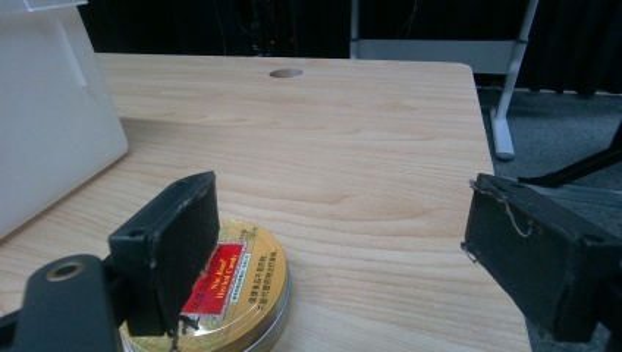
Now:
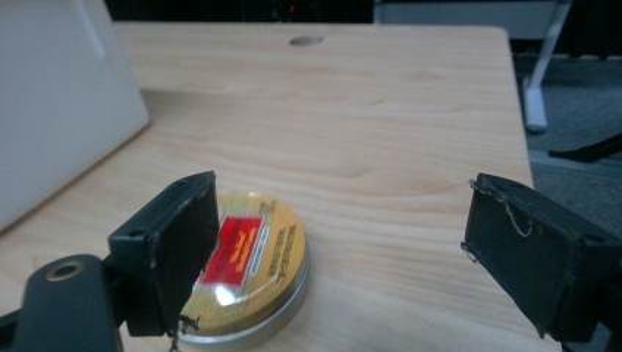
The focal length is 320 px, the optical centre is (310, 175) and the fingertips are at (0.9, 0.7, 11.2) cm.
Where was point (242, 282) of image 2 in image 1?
[223, 309]
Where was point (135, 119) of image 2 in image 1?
[114, 147]
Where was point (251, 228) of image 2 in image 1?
[232, 255]
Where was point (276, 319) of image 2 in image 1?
[257, 346]
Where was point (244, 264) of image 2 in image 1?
[225, 291]
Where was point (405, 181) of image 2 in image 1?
[383, 206]
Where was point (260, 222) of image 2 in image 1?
[241, 249]
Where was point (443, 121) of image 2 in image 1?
[417, 149]
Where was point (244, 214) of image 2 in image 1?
[225, 241]
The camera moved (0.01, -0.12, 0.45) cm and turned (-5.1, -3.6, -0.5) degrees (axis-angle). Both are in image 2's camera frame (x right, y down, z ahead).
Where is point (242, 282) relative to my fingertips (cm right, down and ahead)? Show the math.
In image 1: (223, 309)
Lens distortion: small
Without the rotation = (223, 309) rotated by (5.1, 3.6, 0.5) degrees = (246, 274)
Disparity in y = 274 - 282 = -8 px, too small to triangulate
Depth ≈ 12.3 cm
Right of the camera = (x - centre x) · depth / focal length = (242 - 310) · 12.3 / 320 = -2.6 cm
Down from the camera = (y - centre y) · depth / focal length = (282 - 175) · 12.3 / 320 = 4.1 cm
From the fingertips = (right, down, depth) - fingertips = (-2.6, 4.1, 12.3) - (0.9, 0.7, 11.2) = (-3.5, 3.4, 1.1) cm
Would closing now pinch that exact spot? no
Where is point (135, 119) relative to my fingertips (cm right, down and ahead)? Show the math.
In image 1: (114, 147)
Lens distortion: small
Without the rotation = (114, 147) rotated by (5.1, 3.6, 0.5) degrees = (139, 118)
Disparity in x = 139 - 135 = 4 px, too small to triangulate
Depth ≈ 26.0 cm
Right of the camera = (x - centre x) · depth / focal length = (135 - 310) · 26.0 / 320 = -14.2 cm
Down from the camera = (y - centre y) · depth / focal length = (119 - 175) · 26.0 / 320 = -4.5 cm
From the fingertips = (right, down, depth) - fingertips = (-14.2, -4.5, 26.0) - (0.9, 0.7, 11.2) = (-15.1, -5.2, 14.8) cm
Would closing now pinch that exact spot? no
